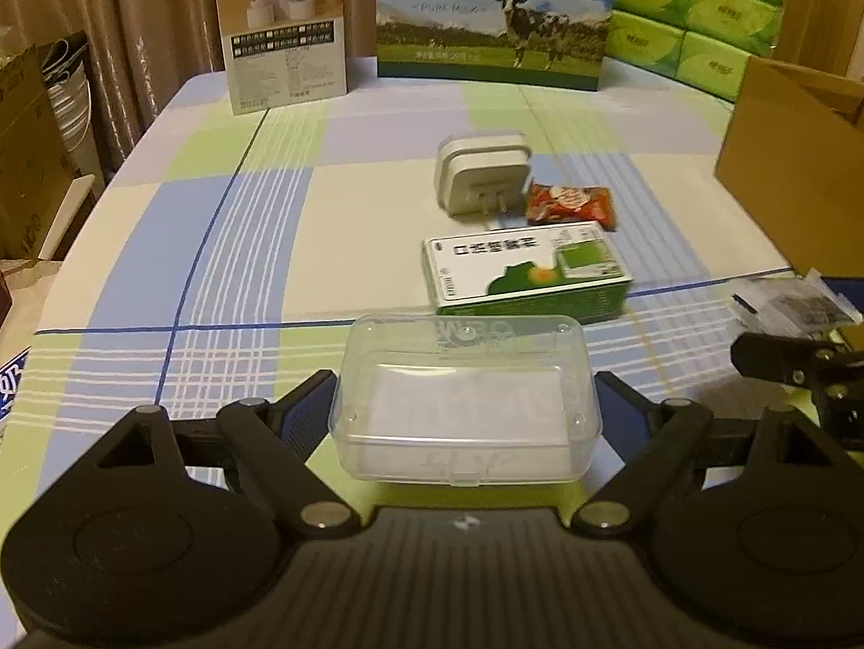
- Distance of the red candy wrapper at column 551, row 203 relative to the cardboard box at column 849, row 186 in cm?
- about 22.5 centimetres
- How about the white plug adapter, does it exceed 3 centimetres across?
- yes
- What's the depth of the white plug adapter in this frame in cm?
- about 30.4 centimetres
